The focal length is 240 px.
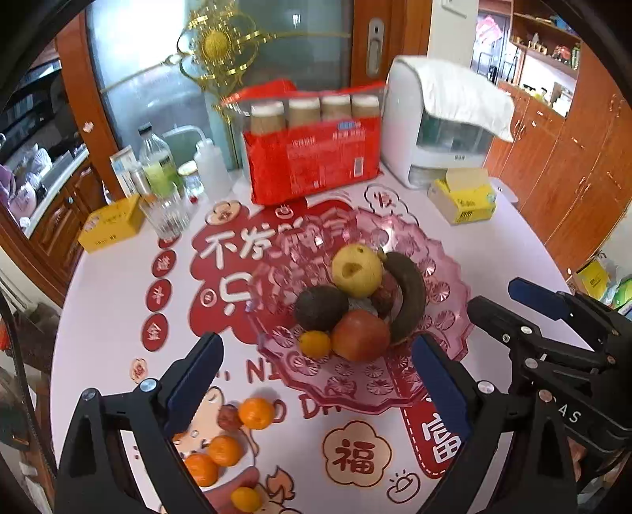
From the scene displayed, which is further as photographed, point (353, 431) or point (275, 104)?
point (275, 104)

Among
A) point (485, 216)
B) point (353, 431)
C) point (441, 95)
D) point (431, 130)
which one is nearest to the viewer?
point (353, 431)

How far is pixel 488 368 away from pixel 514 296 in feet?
0.67

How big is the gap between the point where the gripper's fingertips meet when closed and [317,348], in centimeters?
13.4

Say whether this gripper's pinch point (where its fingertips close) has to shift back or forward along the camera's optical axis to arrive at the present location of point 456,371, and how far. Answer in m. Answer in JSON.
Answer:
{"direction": "back", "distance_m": 0.055}

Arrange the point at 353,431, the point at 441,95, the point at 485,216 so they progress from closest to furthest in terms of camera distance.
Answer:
the point at 353,431, the point at 441,95, the point at 485,216

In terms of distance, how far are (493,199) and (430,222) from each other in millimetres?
175

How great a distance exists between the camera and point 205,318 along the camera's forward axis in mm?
326

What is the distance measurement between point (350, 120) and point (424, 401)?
0.47m

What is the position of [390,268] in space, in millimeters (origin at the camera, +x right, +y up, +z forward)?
(106, -1, 329)

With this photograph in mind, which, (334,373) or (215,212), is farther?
(215,212)

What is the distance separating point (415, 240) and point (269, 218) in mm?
263

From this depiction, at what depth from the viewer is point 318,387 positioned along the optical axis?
0.711ft

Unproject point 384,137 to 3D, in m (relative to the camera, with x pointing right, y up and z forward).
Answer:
(0.163, 0.305, 0.490)

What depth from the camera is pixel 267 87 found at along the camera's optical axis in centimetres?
32.6

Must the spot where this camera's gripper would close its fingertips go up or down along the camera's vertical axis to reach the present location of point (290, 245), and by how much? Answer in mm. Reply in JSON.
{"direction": "up", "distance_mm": 65}

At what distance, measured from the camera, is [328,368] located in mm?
256

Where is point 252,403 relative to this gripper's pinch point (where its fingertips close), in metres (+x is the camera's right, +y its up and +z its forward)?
(-0.068, -0.113, 0.099)

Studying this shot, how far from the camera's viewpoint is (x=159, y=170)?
16.12 inches

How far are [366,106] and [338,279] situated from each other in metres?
0.34

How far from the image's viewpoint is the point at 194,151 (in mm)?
487

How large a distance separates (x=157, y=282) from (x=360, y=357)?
1.153 ft

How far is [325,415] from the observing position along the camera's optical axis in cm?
25.2

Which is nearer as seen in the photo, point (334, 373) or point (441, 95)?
point (334, 373)

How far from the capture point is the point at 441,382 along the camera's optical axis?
0.08m

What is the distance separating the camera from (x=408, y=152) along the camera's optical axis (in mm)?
429

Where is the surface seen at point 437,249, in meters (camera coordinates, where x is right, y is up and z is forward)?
(0.177, 0.027, 0.317)
